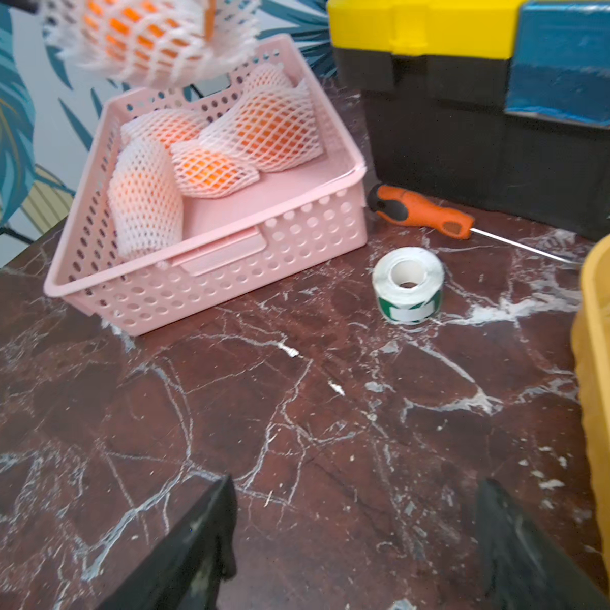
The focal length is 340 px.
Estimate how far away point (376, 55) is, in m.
0.254
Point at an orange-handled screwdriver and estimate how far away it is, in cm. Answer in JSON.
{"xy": [406, 208], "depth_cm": 31.0}
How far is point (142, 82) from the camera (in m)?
0.183
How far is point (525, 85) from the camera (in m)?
0.210
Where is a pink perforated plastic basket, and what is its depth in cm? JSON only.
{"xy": [260, 234], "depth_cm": 26.6}
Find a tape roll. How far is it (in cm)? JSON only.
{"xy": [409, 274], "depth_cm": 27.3}
